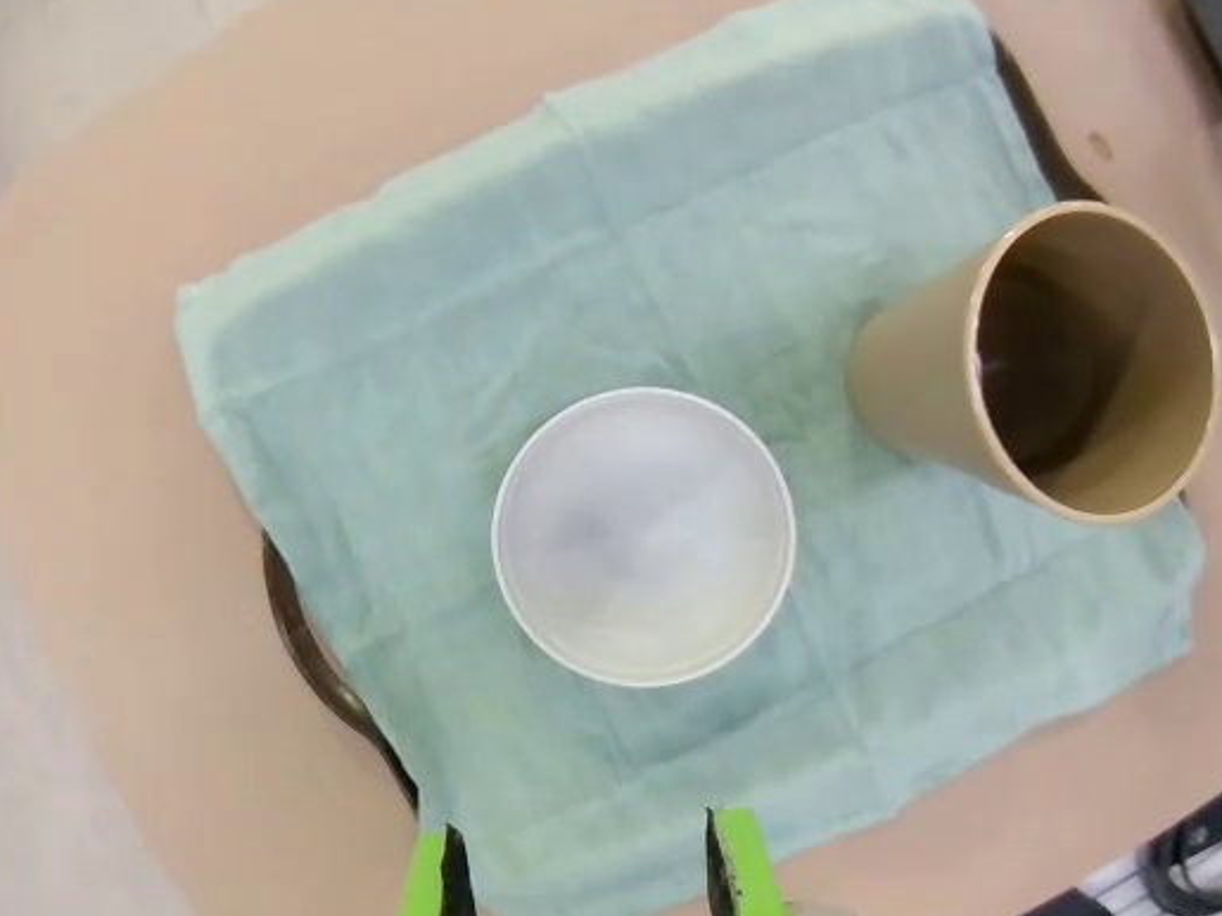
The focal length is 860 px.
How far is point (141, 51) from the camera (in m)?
1.05
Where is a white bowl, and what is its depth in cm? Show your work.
Position in the image: (641, 537)
Edges: (492, 537), (796, 537)
Apparent size = 796 - 492 = 304 px
Actual size ≈ 12.4 cm
Distance = focal length * actual size / apparent size = 860 * 12.4 / 304 = 35.1 cm
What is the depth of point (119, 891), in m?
1.14
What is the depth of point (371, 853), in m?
0.41
